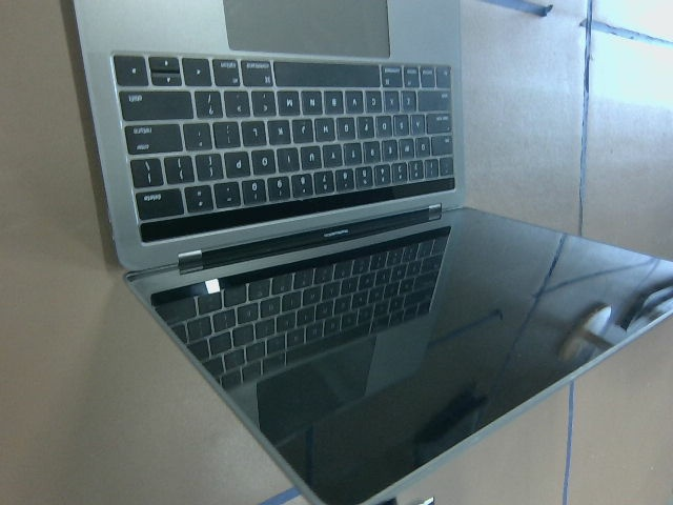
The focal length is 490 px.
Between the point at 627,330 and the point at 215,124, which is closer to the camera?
the point at 627,330

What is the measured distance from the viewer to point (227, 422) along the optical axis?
0.34 m

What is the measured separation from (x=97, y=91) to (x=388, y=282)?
193 millimetres

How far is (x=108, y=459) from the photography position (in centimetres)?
29.8

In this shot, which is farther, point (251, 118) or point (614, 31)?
point (614, 31)

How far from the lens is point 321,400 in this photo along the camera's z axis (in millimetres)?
181

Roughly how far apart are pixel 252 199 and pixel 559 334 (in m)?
0.20

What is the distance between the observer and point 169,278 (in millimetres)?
287

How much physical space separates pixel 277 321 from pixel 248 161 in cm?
12.4

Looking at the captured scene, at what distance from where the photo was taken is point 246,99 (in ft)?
1.03

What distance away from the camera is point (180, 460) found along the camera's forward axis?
327mm

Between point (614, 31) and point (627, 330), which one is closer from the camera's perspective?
point (627, 330)

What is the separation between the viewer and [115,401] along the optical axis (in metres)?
0.30

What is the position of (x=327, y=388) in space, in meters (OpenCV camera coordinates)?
(-0.004, 0.051, 0.189)

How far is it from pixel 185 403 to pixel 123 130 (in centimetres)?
17.6

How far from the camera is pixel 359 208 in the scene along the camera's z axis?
0.38 meters

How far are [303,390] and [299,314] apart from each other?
0.07m

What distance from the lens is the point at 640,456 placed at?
82.4cm

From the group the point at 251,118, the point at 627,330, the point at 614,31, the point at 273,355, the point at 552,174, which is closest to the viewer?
the point at 273,355

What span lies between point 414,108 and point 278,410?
0.30 metres

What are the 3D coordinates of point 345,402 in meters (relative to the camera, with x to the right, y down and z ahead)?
(0.003, 0.054, 0.180)

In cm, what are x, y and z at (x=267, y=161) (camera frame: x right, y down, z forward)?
(-4.7, -6.3, 32.8)

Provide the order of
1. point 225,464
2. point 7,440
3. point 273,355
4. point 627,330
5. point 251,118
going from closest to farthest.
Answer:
point 273,355 → point 627,330 → point 7,440 → point 251,118 → point 225,464
